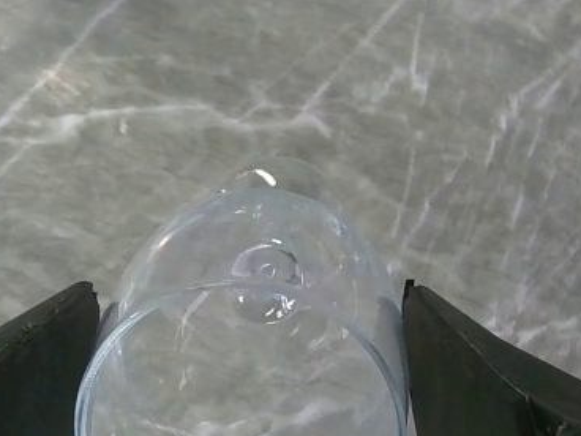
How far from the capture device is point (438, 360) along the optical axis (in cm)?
11.7

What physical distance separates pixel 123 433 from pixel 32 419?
0.083 ft

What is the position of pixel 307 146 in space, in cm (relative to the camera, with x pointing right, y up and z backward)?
(1.0, 4.2, -36.9)

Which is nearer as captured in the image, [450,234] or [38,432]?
[38,432]

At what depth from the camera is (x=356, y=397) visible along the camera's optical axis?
13.6 cm

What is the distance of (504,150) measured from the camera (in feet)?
1.267

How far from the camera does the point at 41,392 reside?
109 millimetres

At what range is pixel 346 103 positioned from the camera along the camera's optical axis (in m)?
0.370

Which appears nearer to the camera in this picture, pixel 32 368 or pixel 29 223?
pixel 32 368

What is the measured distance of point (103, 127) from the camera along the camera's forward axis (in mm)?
352

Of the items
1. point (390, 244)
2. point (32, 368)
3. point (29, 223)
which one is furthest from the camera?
point (390, 244)

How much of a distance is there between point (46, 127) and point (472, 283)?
0.889 ft

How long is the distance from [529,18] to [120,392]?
0.351 metres

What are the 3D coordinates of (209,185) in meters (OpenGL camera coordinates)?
(-0.048, 0.019, -0.363)

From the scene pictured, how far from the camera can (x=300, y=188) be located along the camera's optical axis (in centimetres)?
37.0

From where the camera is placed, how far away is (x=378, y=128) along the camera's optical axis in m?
0.374

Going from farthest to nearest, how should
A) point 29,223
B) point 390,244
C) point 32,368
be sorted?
point 390,244 → point 29,223 → point 32,368

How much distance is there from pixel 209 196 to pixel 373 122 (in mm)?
107

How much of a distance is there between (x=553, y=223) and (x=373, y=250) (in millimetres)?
118

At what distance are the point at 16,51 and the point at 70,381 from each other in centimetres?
27.5

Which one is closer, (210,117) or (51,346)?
(51,346)

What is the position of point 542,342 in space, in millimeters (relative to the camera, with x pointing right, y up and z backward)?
(160, -79, -398)

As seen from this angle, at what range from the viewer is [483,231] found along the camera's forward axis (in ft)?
1.272
